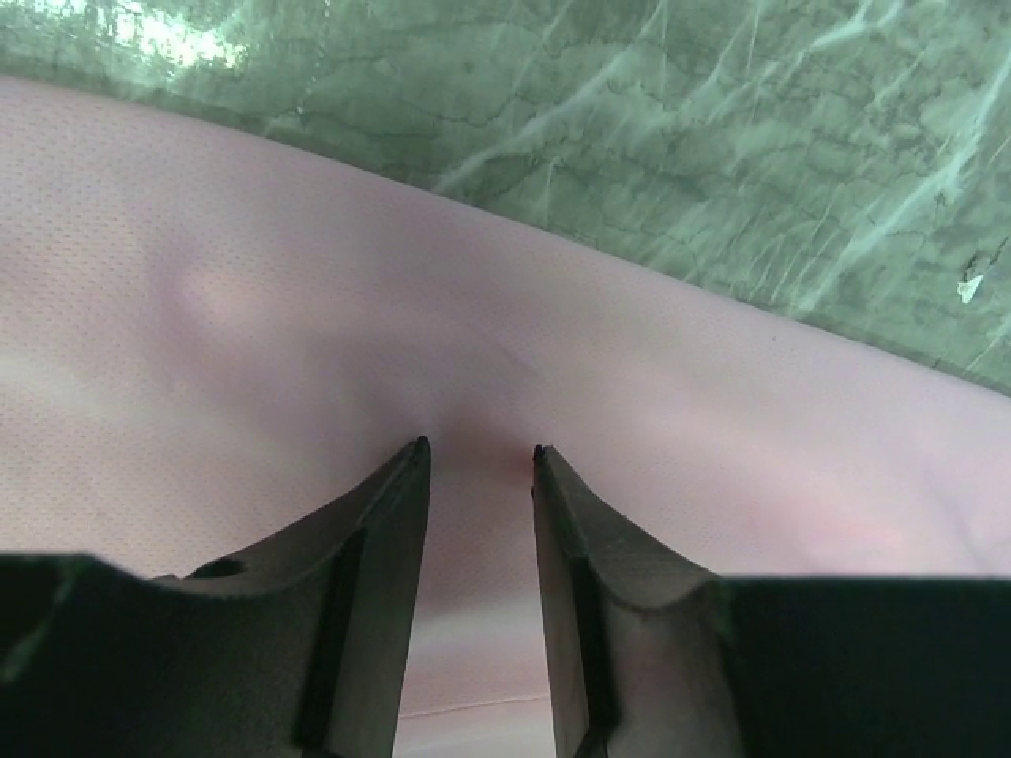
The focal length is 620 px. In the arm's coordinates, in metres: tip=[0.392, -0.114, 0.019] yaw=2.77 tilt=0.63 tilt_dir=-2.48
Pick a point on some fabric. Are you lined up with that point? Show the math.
Fabric: at (240, 315)
Spot straight below the gripper: (470, 445)
Error right in the image ≈ -0.049 m
Error up in the image ≈ 0.038 m
Image right, in the arm's axes = (cos(yaw), sin(yaw)) = (cos(2.77), sin(2.77)) = (-0.932, 0.363)
Image up, in the arm's axes = (-sin(yaw), cos(yaw)) = (-0.363, -0.932)
Move = error right · image right + error up · image up = -0.049 · (-0.932, 0.363) + 0.038 · (-0.363, -0.932) = (0.032, -0.053) m
Target = tip + move = (0.392, -0.114) + (0.032, -0.053) = (0.424, -0.167) m
Length of the move = √(0.032² + (-0.053)²) = 0.062 m
Lined up (within 0.02 m)? 0.062 ≥ 0.02, so no
